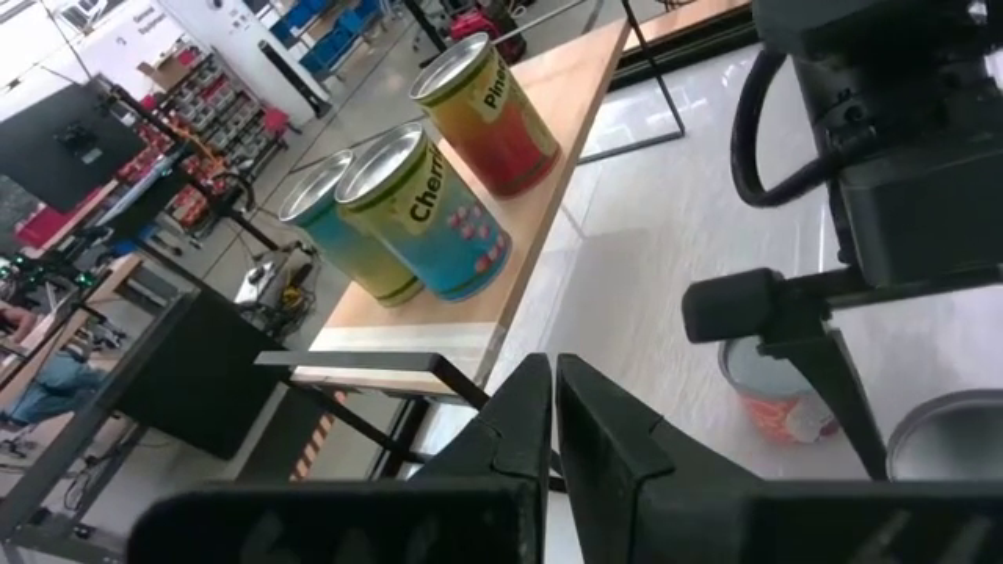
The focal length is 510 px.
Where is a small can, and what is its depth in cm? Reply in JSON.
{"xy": [467, 93], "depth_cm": 32.5}
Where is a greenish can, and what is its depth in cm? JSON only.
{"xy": [356, 253], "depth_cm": 34.8}
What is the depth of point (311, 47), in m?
5.297
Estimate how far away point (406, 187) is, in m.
0.280
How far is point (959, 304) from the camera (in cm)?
30.3
